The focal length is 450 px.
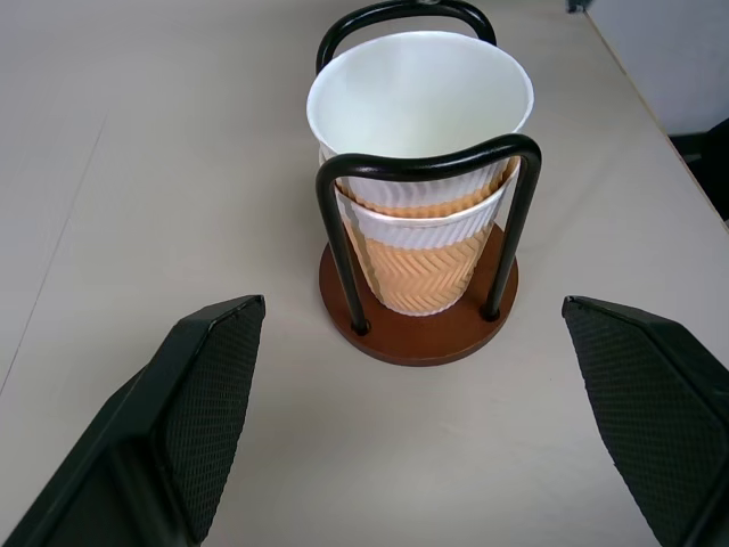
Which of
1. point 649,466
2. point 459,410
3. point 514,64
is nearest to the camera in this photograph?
point 649,466

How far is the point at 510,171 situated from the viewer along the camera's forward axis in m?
0.15

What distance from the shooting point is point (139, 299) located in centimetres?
25.5

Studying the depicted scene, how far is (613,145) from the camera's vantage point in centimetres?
28.0

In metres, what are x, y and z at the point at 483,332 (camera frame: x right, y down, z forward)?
(0.057, 0.028, 0.218)

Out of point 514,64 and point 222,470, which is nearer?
point 222,470

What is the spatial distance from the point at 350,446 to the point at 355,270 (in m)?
0.09

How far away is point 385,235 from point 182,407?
0.11 meters

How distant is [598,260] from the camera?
23.9cm

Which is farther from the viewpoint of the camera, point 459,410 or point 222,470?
point 459,410

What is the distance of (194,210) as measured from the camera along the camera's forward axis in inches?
11.18

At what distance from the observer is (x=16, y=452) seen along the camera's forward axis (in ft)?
0.72

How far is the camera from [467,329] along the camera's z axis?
21.9 centimetres

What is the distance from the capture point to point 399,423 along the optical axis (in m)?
0.21

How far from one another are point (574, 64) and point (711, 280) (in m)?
0.18

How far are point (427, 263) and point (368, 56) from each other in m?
0.08

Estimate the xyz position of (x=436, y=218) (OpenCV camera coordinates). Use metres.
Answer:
(0.023, -0.019, 0.149)
